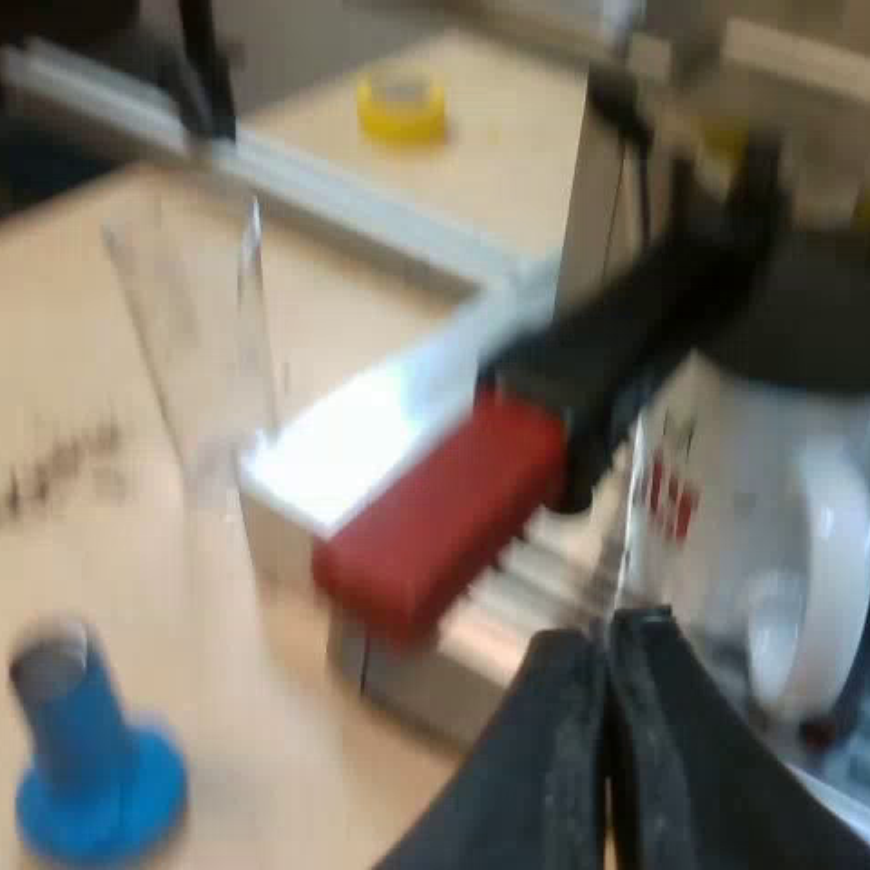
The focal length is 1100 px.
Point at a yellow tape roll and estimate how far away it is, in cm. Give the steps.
Location: (399, 104)
Endpoints: (357, 108), (444, 108)
Size in the image = 444 - 357 = 87 px
Actual size ≈ 5.9 cm
Distance = focal length × actual size / size in the image = 1100 × 5.9 / 87 = 74.6 cm
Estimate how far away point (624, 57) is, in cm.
23.0
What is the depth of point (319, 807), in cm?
37.0
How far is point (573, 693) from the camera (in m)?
0.091
